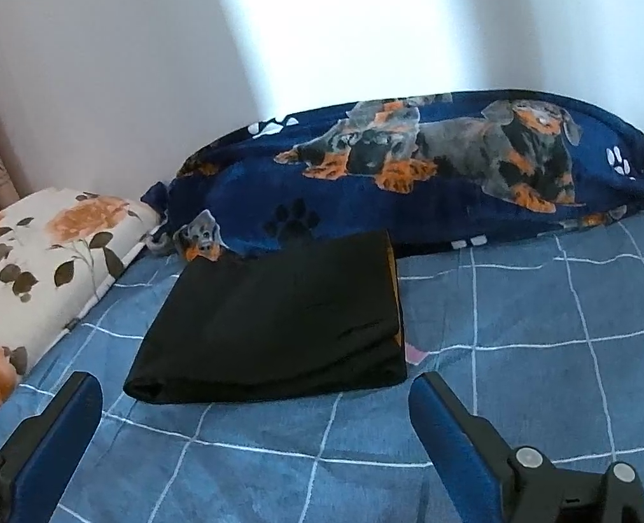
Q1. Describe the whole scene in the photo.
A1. A folded piece of black cloth lies on a blue sheet with a white grid of lines. Behind it is a dark blue blanket printed with dogs and paw prints, and a cream floral pillow or cushion sits to the left. A pale wall fills the background, and two gripper jaws reach in from the bottom.

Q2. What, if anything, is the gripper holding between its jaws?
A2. The gripper's jaws are open and holding nothing.

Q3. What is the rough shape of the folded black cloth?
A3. Roughly a four-sided, slanted rectangle

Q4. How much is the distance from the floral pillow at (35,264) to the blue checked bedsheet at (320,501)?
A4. 60.4 centimeters

